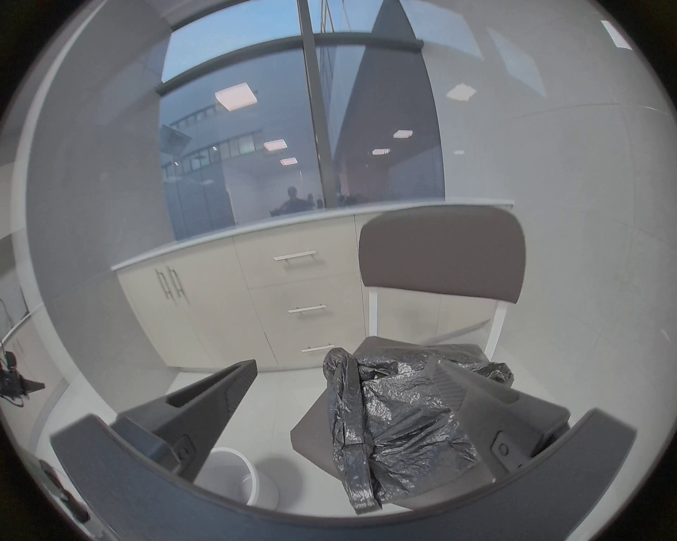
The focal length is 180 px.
> Between the point at (292, 300) and the point at (304, 196), how far is it in m? Digits only.
0.704
> Between the point at (364, 194) and the point at (372, 320), how far is it in m? Digits only.
0.853
> Between the point at (186, 289) and the point at (291, 318), how far is it in m? Digits only.
0.486
> Is the point at (186, 289) or is the point at (225, 390) the farther one from the camera?
point at (186, 289)
> Which is closest to the camera between the point at (291, 318) and the point at (364, 194)?
point at (291, 318)
> Out of the point at (372, 320) and the point at (292, 300), which one is the farther away?
point at (292, 300)
> Could you estimate how far the point at (304, 196) is from the camera in m? Digits only.
1.090
